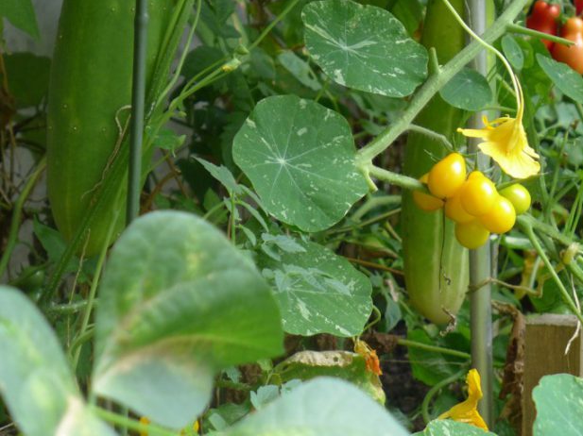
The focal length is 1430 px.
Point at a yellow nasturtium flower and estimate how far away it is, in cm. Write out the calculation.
Location: (508, 141)
Endpoints: (505, 59), (517, 178)
Size in the image = √((517 - 505)² + (178 - 59)²) = 120 px
Real size ≈ 6.6 cm
Depth = focal length × real size / size in the image = 1430 × 6.6 / 120 = 78.7 cm
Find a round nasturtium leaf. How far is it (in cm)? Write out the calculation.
Location: (300, 161)
Endpoints: (257, 104), (340, 218)
Size in the image = √((340 - 257)² + (218 - 104)²) = 141 px
Real size ≈ 7.9 cm
Depth = focal length × real size / size in the image = 1430 × 7.9 / 141 = 80.1 cm
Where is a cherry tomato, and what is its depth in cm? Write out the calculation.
Location: (576, 48)
Endpoints: (573, 17), (577, 73)
Size in the image = √((577 - 573)² + (73 - 17)²) = 56 px
Real size ≈ 4.2 cm
Depth = focal length × real size / size in the image = 1430 × 4.2 / 56 = 107.2 cm
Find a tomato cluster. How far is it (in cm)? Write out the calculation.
Location: (471, 201)
Endpoints: (420, 179), (515, 219)
Size in the image = √((515 - 420)² + (219 - 179)²) = 103 px
Real size ≈ 5.7 cm
Depth = focal length × real size / size in the image = 1430 × 5.7 / 103 = 79.1 cm
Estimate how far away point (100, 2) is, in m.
0.84
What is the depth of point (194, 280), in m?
0.50
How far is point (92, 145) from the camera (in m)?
0.84
